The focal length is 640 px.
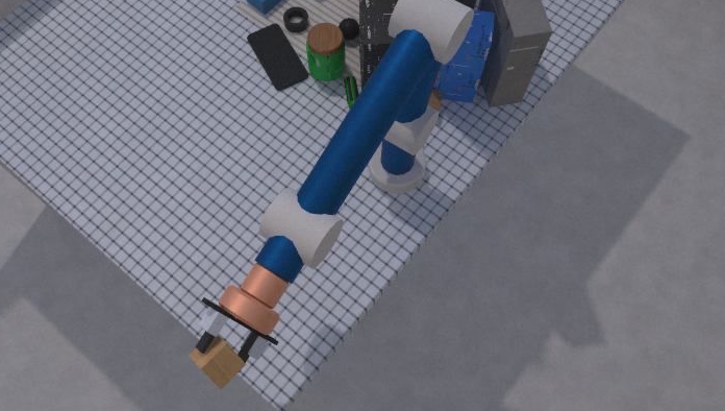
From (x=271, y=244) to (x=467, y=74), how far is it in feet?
1.708

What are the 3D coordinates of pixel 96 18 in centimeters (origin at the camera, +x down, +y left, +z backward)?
(-38.6, 55.0, -129.3)

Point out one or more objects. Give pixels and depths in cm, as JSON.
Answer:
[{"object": "jar", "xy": [325, 51], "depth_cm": 115.0}, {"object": "box", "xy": [513, 31], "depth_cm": 102.9}]

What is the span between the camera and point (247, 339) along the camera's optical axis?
2.768 feet

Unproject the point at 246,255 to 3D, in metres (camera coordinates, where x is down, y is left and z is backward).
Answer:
(0.086, 0.202, -1.098)

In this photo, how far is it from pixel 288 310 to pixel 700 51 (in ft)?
5.358

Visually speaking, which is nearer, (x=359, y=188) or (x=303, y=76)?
(x=359, y=188)

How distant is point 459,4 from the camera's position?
0.821 m

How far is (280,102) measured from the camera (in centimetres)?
121.8

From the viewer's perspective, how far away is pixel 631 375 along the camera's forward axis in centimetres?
162.8

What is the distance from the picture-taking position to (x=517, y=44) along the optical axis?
1043 millimetres

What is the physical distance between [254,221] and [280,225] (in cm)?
31.3

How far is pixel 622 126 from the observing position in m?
1.906

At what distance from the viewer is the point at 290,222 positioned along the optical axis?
81.8cm

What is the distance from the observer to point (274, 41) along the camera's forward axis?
1263 millimetres

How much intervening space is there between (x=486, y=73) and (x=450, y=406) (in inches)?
33.17
